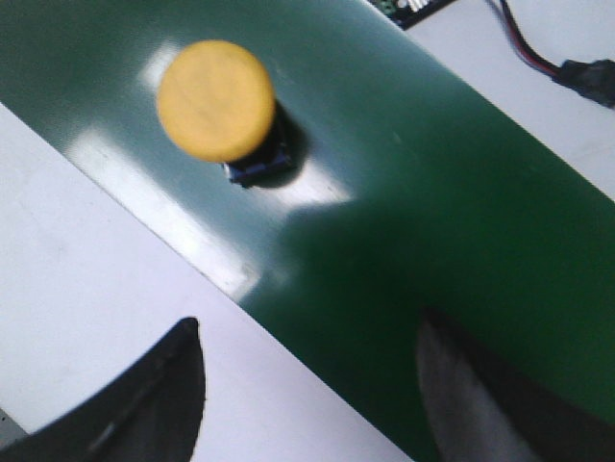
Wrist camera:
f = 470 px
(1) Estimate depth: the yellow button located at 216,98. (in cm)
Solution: Maybe 14.5cm.
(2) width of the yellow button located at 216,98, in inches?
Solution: The yellow button located at 216,98: about 1.4in.
